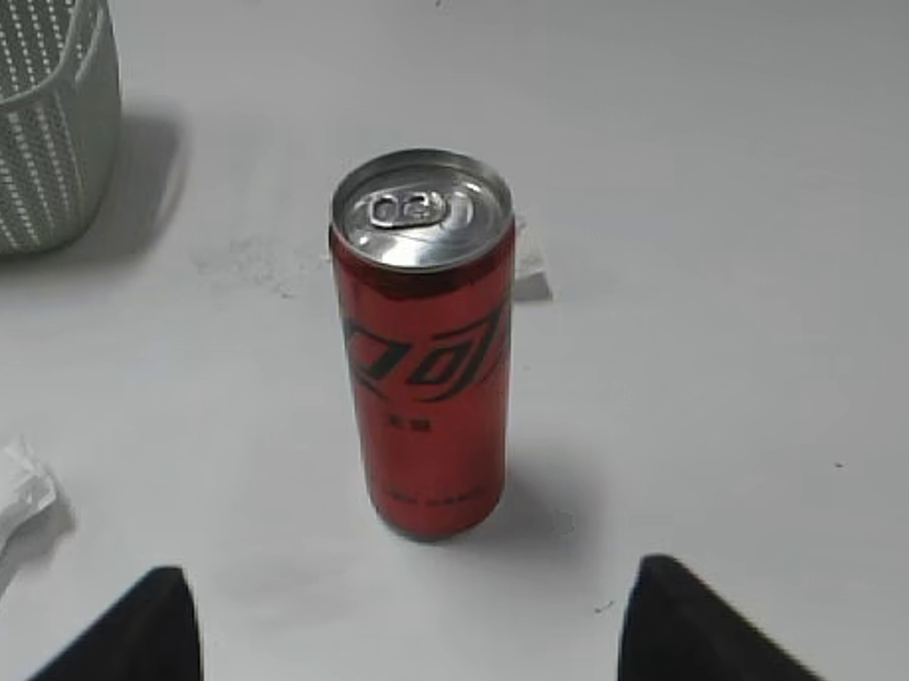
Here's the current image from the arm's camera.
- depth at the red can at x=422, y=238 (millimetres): 276
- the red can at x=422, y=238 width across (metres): 0.052
